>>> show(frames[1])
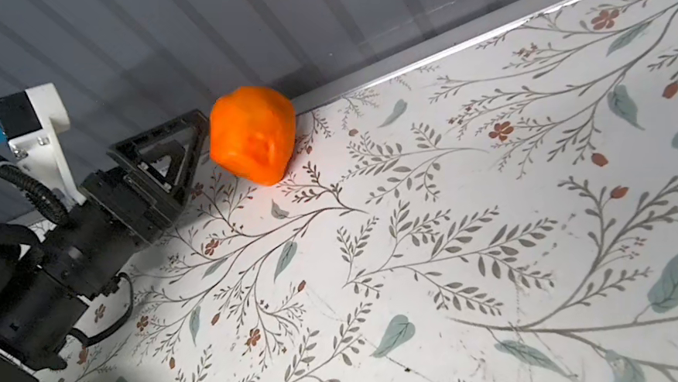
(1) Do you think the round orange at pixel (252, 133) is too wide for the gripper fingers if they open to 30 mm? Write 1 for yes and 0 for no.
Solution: 1
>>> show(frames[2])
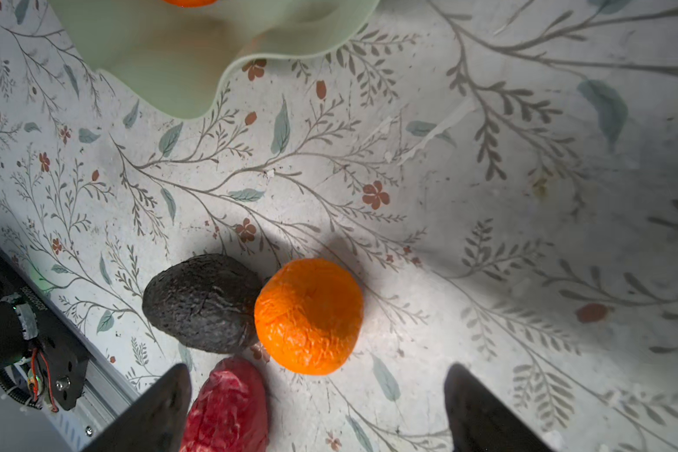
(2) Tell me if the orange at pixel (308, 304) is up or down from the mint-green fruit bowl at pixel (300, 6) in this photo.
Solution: down
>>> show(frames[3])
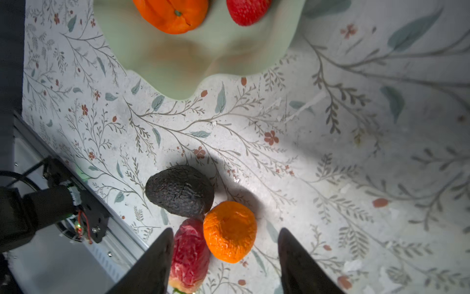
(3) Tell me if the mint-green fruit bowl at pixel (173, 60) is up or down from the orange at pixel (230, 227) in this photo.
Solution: up
